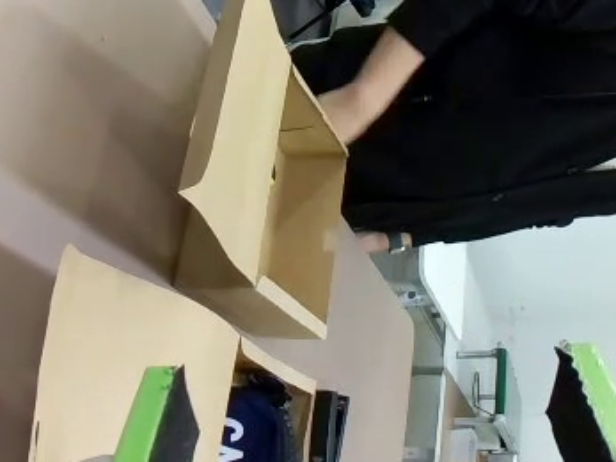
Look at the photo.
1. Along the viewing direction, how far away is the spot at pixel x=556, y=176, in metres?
about 0.929 metres
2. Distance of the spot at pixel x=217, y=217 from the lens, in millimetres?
about 443 millimetres
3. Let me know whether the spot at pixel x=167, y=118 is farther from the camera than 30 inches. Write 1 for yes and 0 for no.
0
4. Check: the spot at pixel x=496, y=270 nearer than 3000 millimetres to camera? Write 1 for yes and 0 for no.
0
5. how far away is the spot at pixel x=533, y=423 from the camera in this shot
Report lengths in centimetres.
about 379.2 centimetres
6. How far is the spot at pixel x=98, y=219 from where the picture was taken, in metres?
about 0.495 metres
